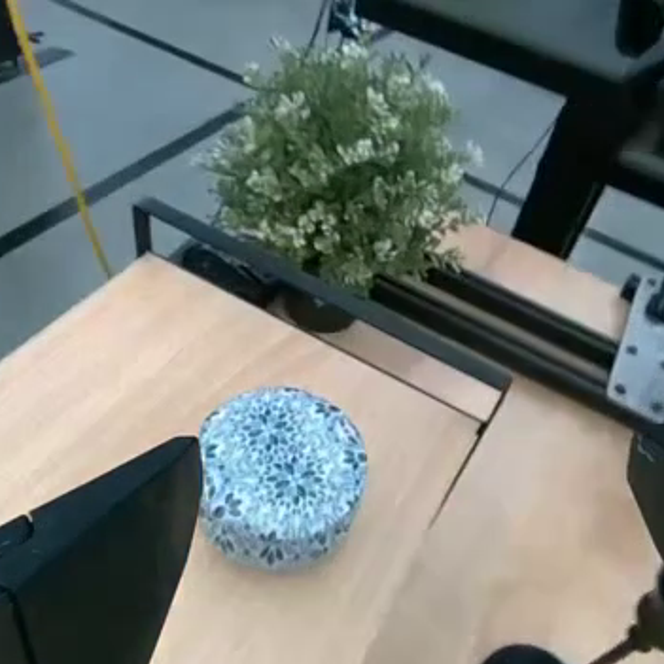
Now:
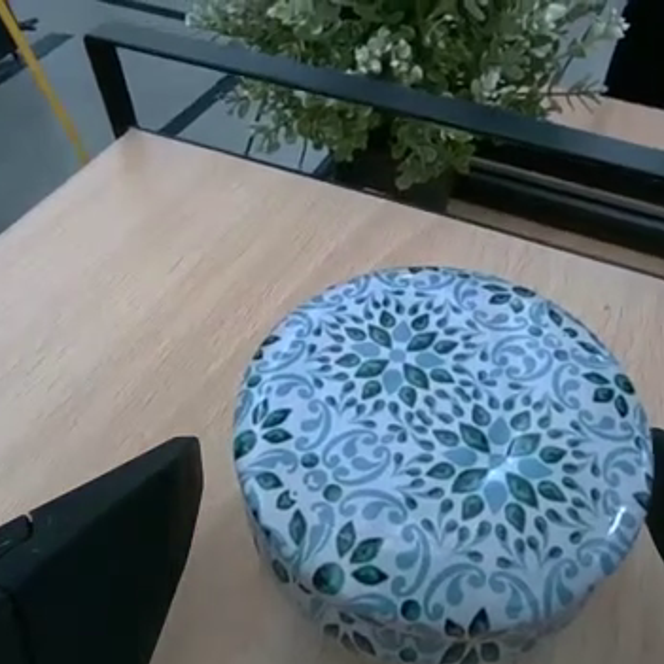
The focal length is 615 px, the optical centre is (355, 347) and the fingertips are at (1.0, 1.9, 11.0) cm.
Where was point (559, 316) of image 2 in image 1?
[344, 423]
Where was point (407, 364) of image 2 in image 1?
[271, 433]
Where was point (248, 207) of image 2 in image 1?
[212, 323]
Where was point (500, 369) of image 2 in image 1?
[309, 442]
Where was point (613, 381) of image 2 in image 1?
[357, 455]
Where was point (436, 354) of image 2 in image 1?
[284, 432]
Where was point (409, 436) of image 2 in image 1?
[263, 463]
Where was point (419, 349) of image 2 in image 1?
[278, 428]
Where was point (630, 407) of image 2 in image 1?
[359, 467]
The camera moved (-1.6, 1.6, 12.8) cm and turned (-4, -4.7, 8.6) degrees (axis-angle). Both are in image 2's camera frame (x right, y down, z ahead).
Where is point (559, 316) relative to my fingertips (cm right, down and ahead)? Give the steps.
In image 1: (344, 423)
Lens distortion: small
Without the rotation = (344, 423) rotated by (4, 4.7, -8.6) degrees = (402, 377)
Disparity in x = 402 − 559 = -157 px
Pixels from centre = 402 − 355 = 47 px
Depth = (focal length × move right − pixels from centre × move ahead) ÷ disparity = (615 × (-1.6) − 47 × 12.8) ÷ (-157) = (-984 − 601.6) ÷ (-157) = -1585.6 ÷ (-157) = 10.1 cm
Right of the camera = (x − centre x) × depth ÷ focal length = (559 − 355) × 10.1 ÷ 615 = 3.4 cm
Down from the camera = (y − centre y) × depth ÷ focal length = (316 − 347) × 10.1 ÷ 615 = -0.5 cm
Offset = (right, down, depth) − fingertips = (3.4, -0.5, 10.1) − (1.0, 1.9, 11.0) = (2.4, -2.4, -0.9) cm
Between the fingers? no
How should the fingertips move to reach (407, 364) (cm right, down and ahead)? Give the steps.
In image 1: (271, 433)
Lens distortion: small
Without the rotation = (271, 433) rotated by (4, 4.7, -8.6) degrees = (333, 397)
Disparity in x = 333 − 407 = -74 px
Pixels from centre = 333 − 355 = -22 px
Depth = (focal length × move right − pixels from centre × move ahead) ÷ disparity = (615 × (-1.6) − (-22) × 12.8) ÷ (-74) = (-984 − (-281.6)) ÷ (-74) = -702.4 ÷ (-74) = 9.5 cm
Right of the camera = (x − centre x) × depth ÷ focal length = (407 − 355) × 9.5 ÷ 615 = 0.8 cm
Down from the camera = (y − centre y) × depth ÷ focal length = (364 − 347) × 9.5 ÷ 615 = 0.3 cm
Offset = (right, down, depth) − fingertips = (0.8, 0.3, 9.5) − (1.0, 1.9, 11.0) = (-0.2, -1.6, -1.5) cm
Between the fingers? no
